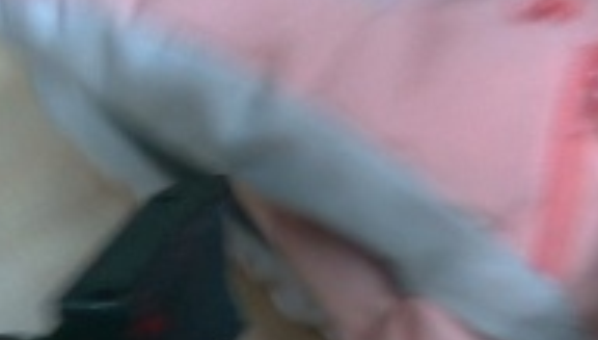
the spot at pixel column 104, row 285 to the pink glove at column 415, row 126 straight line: 1.8 inches
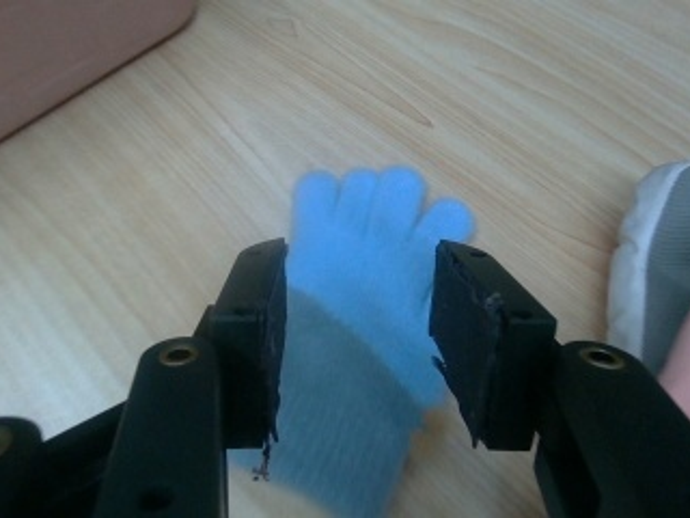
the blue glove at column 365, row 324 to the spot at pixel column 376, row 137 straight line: 3.8 inches
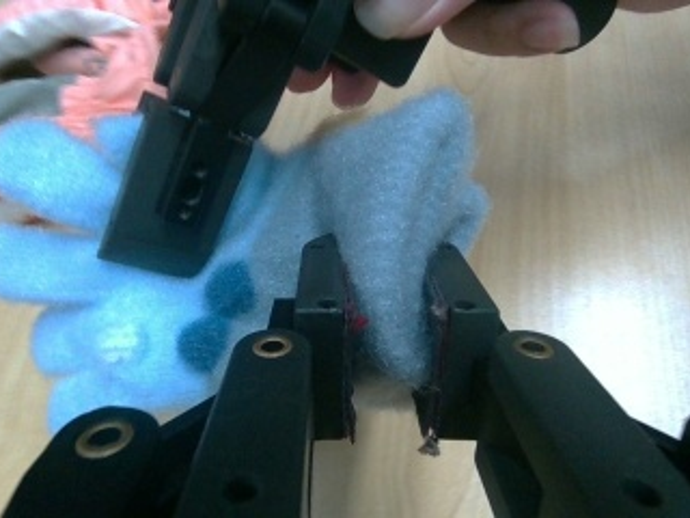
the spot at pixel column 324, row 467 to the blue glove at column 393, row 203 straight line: 4.6 inches
